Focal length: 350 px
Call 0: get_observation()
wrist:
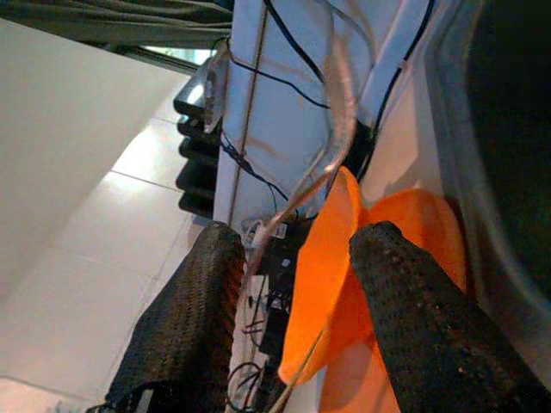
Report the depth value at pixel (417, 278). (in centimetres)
7.1 cm
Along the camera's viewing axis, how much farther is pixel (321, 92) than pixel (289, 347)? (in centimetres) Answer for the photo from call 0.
16.5 cm
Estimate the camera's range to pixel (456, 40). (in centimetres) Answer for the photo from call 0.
32.5 cm
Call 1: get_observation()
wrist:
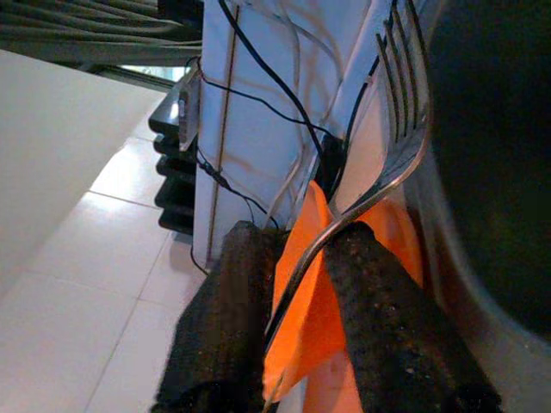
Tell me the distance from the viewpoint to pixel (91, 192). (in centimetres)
103.1 cm
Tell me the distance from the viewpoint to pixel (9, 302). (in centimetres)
81.9 cm
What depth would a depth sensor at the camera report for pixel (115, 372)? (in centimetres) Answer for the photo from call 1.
76.3 cm
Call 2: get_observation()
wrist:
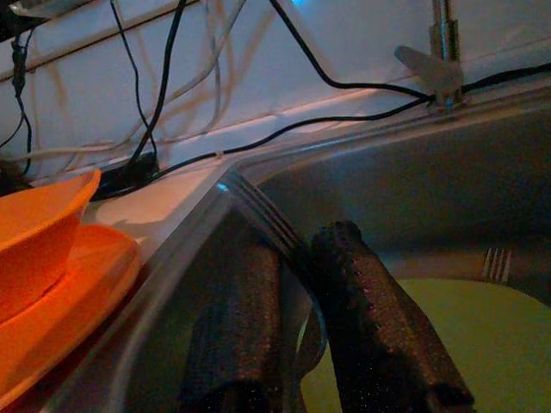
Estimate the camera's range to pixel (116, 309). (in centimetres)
20.9 cm
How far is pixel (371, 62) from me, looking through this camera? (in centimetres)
42.1 cm
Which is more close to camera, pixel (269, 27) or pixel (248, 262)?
pixel (248, 262)
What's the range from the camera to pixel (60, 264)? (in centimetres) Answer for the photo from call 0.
86.5 cm
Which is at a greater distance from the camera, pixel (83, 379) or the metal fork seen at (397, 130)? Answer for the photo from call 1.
pixel (83, 379)
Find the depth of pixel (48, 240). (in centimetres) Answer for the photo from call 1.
92.2 cm
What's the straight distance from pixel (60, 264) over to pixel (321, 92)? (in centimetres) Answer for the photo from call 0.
77.7 cm
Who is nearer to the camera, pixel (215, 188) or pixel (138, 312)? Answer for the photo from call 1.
pixel (215, 188)
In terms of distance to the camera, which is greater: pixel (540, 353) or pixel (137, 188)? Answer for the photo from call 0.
pixel (137, 188)
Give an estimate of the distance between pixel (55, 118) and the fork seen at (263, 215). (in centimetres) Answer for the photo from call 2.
58.8 cm
